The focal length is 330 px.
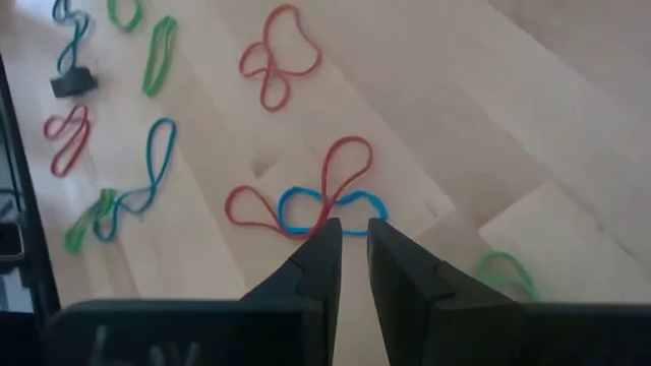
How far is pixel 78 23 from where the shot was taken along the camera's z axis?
0.383 m

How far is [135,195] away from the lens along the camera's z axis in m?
0.288

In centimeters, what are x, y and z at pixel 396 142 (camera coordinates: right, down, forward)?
(4.4, -2.4, 20.4)

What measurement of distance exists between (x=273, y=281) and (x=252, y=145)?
193mm

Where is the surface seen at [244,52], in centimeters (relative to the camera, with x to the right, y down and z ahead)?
(-6.5, -10.6, 26.9)

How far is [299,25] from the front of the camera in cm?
25.3

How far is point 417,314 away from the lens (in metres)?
0.068

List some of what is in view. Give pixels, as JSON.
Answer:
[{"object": "red band", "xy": [331, 178]}, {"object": "blue band", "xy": [351, 198]}]

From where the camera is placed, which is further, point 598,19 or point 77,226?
point 77,226

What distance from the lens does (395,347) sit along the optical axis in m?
0.082

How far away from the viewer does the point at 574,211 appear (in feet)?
0.526

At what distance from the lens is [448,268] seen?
7.0 centimetres

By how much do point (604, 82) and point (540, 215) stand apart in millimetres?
75

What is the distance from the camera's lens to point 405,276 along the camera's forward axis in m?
0.072

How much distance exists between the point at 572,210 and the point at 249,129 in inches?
8.18

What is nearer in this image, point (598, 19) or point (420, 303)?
point (420, 303)

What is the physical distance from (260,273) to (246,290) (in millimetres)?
16

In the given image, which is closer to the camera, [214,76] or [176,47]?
[214,76]
